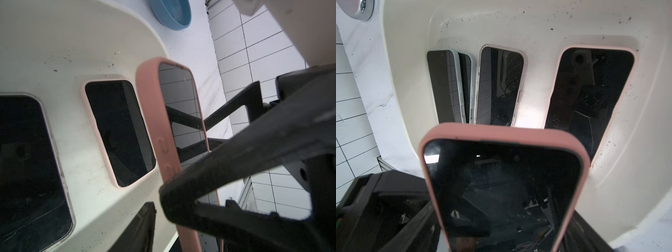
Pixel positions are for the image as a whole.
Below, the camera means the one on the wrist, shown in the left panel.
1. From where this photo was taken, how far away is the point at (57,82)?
Estimated at 18.4 centimetres.
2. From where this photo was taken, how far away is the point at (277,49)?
Estimated at 43.4 centimetres.
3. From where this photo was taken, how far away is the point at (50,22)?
Estimated at 15.2 centimetres.
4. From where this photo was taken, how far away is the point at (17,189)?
Estimated at 15.1 centimetres.
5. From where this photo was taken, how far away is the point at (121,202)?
Estimated at 21.9 centimetres.
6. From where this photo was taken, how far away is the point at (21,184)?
Estimated at 15.3 centimetres.
